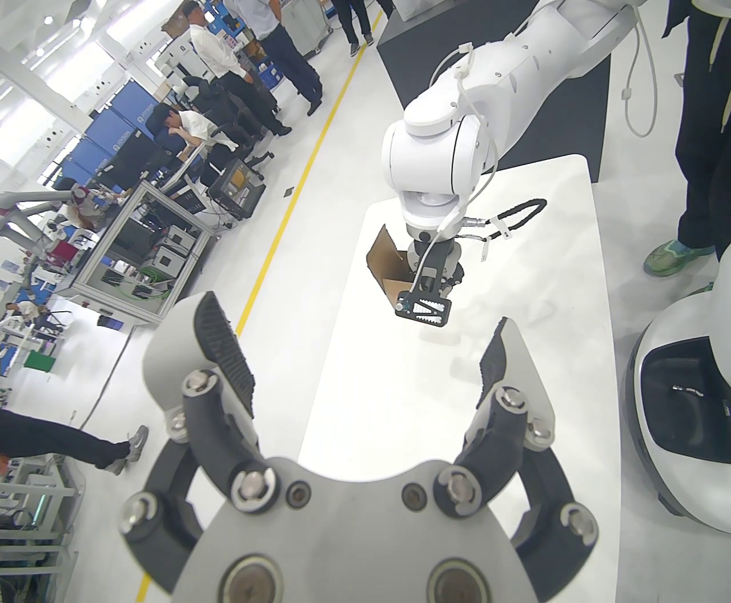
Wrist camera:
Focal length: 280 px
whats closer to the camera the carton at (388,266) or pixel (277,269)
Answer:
The carton at (388,266)
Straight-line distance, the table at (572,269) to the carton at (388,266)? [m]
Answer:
0.37m
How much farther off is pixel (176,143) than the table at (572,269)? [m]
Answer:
2.49m
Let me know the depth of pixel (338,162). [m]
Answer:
2.56m
